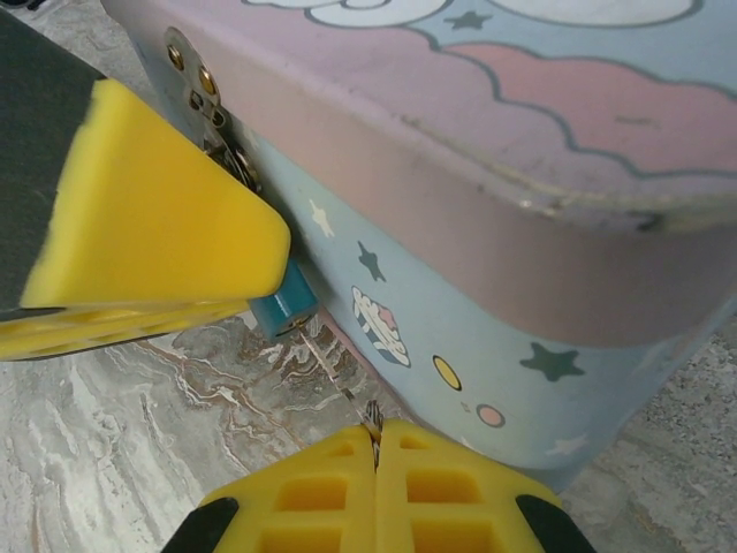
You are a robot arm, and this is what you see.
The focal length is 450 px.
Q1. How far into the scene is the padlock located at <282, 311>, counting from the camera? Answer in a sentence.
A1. The z-distance from the camera to the padlock located at <282, 311> is 0.087 m.

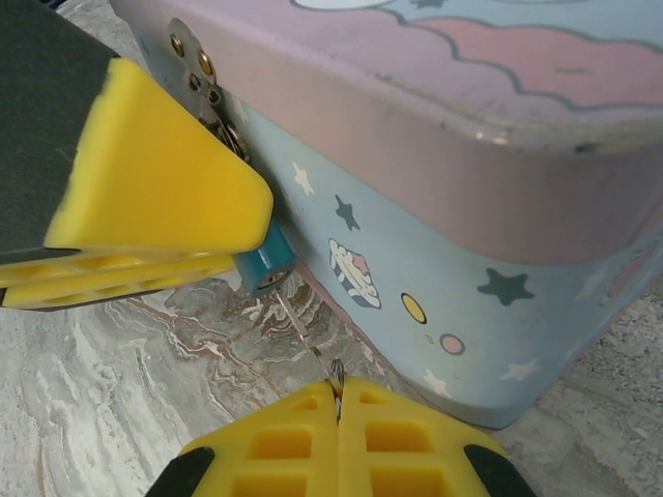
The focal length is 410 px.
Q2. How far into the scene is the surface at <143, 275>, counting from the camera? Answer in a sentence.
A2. The z-distance from the camera to the surface at <143, 275> is 0.091 m.

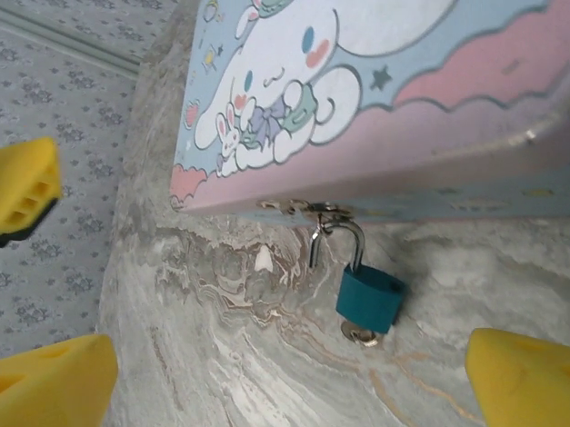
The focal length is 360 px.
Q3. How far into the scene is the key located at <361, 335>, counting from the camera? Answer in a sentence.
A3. The z-distance from the camera to the key located at <361, 335> is 0.158 m.

